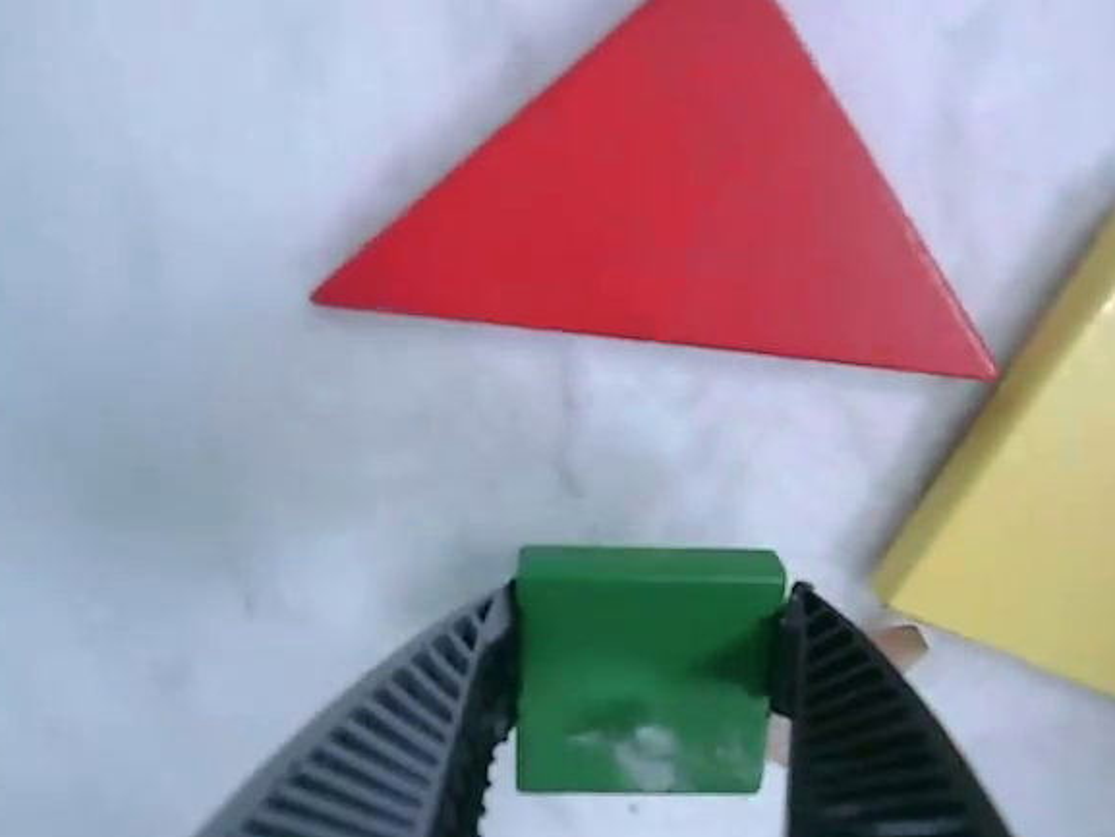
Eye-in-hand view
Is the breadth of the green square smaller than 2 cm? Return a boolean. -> false
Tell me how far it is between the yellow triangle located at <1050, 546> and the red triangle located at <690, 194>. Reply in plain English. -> The estimated distance from the red triangle located at <690, 194> to the yellow triangle located at <1050, 546> is 8 cm.
